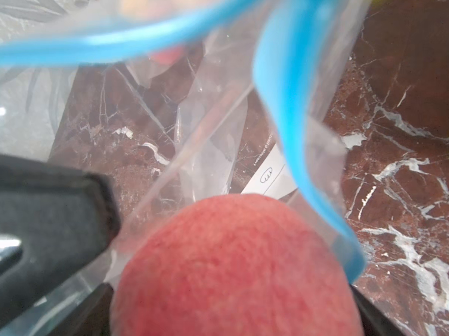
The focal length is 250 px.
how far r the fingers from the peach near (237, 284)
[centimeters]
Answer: About 3.5 centimetres.
